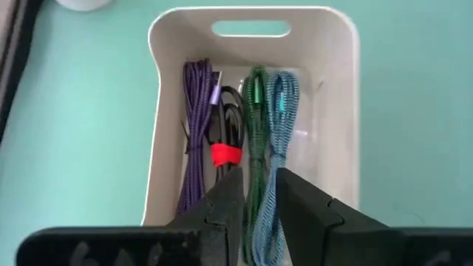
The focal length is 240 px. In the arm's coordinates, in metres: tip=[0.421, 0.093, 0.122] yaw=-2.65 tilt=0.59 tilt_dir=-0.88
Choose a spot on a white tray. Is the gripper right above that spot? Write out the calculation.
White tray: at (160, 148)
Going straight down, the gripper lands at: (266, 183)
Error right in the picture ≈ -0.082 m
Error up in the picture ≈ 0.026 m
Picture right, in the arm's axes = (cos(yaw), sin(yaw)) = (cos(-2.65), sin(-2.65)) = (-0.882, -0.472)
Picture up, in the arm's axes = (-sin(yaw), cos(yaw)) = (0.472, -0.882)
Move = error right × picture right + error up × picture up = -0.082 × (-0.882, -0.472) + 0.026 × (0.472, -0.882) = (0.085, 0.016) m
Goal = tip + move = (0.421, 0.093) + (0.085, 0.016) = (0.506, 0.109) m
Length of the move = √(0.085² + 0.016²) = 0.086 m
Lined up (within 0.02 m)? 0.086 ≥ 0.02, so no
